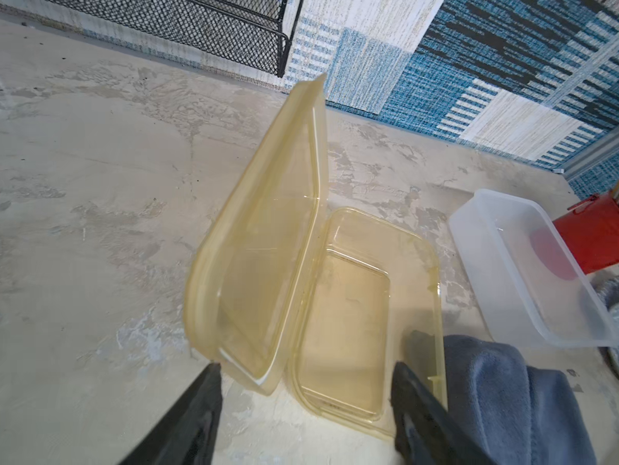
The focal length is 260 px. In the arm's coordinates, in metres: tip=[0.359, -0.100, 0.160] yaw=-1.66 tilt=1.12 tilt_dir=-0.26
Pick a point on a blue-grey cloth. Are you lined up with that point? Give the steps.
Blue-grey cloth: at (512, 402)
Going straight down, the gripper lands at: (248, 401)
Offset right in the image ≈ 0.187 m
Offset up in the image ≈ -0.002 m
Image right, in the arm's axes = (cos(yaw), sin(yaw)) = (cos(-1.66), sin(-1.66)) = (-0.089, -0.996)
Image up, in the arm's axes = (-sin(yaw), cos(yaw)) = (0.996, -0.089)
Move = offset right × image right + offset up × image up = 0.187 × (-0.089, -0.996) + (-0.002) × (0.996, -0.089) = (-0.019, -0.186) m
Target = tip + move = (0.359, -0.100) + (-0.019, -0.186) = (0.340, -0.286) m
Distance to move = √((-0.019)² + (-0.186)²) = 0.187 m
Lined up (within 0.02 m)? 0.187 ≥ 0.02, so no
